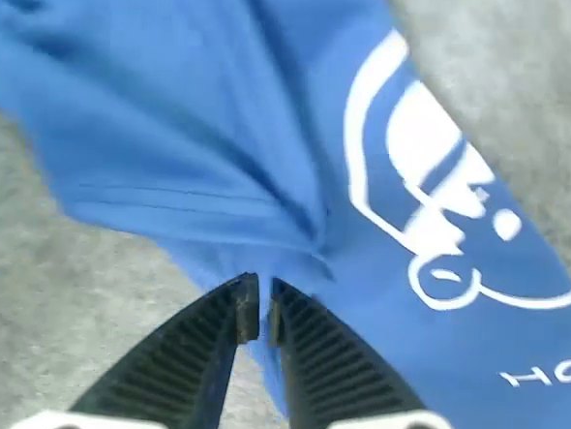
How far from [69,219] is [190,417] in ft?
0.41

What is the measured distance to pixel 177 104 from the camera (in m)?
0.15

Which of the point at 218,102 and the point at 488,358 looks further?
the point at 488,358

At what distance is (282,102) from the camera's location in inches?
5.69

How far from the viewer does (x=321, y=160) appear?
0.15 m

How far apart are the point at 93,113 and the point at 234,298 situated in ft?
0.27

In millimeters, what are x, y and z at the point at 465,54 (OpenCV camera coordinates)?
(62, -54, 149)

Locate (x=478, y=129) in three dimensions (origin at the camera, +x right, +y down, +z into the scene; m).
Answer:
(0.071, -0.031, 0.160)

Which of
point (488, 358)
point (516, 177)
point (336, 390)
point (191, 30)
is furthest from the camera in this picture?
point (488, 358)

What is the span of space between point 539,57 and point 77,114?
15.8cm

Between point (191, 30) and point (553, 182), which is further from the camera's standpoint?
point (553, 182)

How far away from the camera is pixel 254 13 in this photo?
0.14 meters

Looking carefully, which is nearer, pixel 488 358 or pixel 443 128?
pixel 443 128

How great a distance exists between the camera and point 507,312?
0.19 meters

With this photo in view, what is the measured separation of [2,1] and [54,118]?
1.64 inches

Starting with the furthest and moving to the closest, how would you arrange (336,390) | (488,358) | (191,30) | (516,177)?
(488,358) → (516,177) → (191,30) → (336,390)

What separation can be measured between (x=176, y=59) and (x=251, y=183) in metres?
0.05

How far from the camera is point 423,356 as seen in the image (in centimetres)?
19.1

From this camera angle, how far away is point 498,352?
0.20 metres

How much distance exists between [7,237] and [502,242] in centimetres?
20.2

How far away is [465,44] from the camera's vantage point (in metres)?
0.15

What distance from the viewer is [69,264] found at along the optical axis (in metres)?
0.19

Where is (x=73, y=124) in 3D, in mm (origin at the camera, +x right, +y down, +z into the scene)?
(-73, -31, 151)
